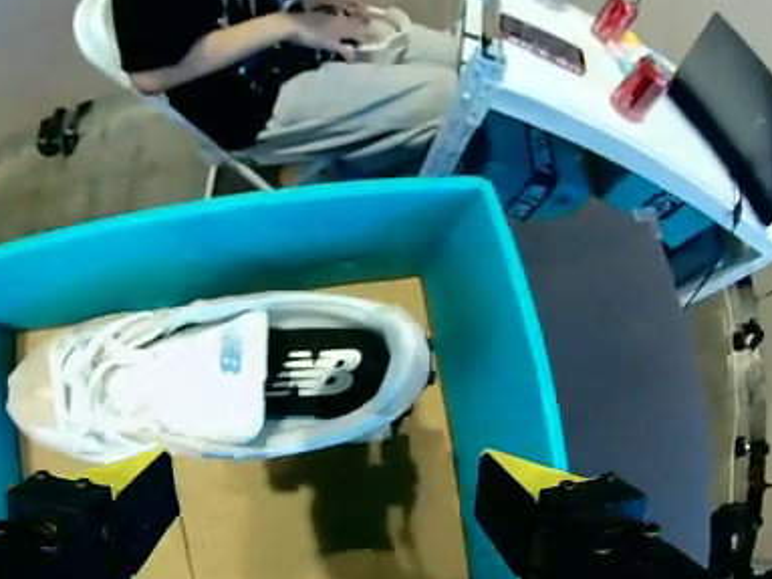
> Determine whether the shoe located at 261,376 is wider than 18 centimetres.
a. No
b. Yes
a
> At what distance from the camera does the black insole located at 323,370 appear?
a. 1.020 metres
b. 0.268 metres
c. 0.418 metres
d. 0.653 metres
b
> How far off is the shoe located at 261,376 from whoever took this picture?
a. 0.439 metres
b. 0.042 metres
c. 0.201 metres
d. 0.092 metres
c
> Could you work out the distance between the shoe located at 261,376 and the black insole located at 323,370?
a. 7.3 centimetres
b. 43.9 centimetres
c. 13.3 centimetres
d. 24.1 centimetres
a
